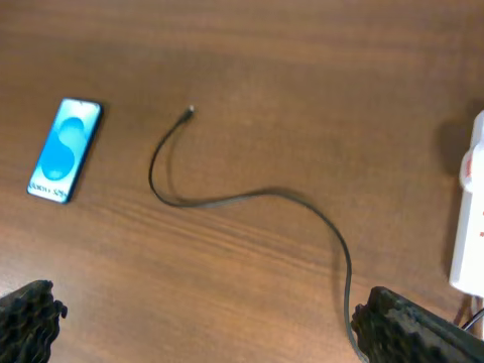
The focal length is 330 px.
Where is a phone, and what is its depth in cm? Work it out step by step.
Position in the image: (61, 160)
Edge pixels: (46, 198), (85, 100)
Size in the image = sqrt((85 - 46)^2 + (198 - 100)^2) = 105 px
Real size: about 15.9 cm
Distance = focal length * real size / size in the image = 330 * 15.9 / 105 = 50.0 cm
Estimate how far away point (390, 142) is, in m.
0.40
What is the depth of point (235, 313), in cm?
38.6
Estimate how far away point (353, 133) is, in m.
0.41
